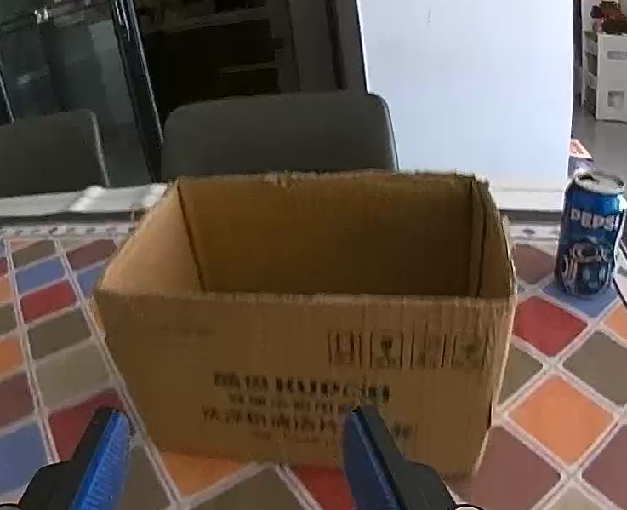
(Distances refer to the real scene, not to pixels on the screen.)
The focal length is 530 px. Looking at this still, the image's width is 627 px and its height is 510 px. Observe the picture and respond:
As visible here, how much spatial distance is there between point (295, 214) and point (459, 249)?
0.13 meters

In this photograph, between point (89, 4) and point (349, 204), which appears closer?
point (349, 204)

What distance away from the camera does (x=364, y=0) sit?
1276mm

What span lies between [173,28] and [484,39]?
206.2 centimetres

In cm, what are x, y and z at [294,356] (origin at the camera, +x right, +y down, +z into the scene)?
(-0.9, 5.3, 27.2)

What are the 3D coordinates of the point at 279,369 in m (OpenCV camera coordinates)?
(-0.018, 0.062, 0.280)

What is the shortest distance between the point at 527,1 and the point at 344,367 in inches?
51.57

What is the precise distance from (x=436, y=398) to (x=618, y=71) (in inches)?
139.29

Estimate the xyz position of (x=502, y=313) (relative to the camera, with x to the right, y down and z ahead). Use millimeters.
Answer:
(90, 27, 236)

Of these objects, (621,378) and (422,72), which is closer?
(621,378)

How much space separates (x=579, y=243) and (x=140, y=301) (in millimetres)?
381

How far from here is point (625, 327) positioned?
418 mm

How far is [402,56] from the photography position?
4.412 ft

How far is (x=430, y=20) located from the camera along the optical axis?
1277 millimetres

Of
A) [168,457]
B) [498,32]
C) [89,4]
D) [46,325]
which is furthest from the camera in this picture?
[89,4]

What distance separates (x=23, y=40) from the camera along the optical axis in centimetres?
162.0

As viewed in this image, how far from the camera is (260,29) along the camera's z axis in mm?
2727

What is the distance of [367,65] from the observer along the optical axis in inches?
54.03

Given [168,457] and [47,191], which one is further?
[47,191]

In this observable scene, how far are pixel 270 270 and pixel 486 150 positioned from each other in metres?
1.20

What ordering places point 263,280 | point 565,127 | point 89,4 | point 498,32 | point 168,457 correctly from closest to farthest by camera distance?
1. point 168,457
2. point 263,280
3. point 498,32
4. point 565,127
5. point 89,4

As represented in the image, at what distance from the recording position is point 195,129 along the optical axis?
805 millimetres

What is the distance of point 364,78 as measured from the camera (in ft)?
4.57
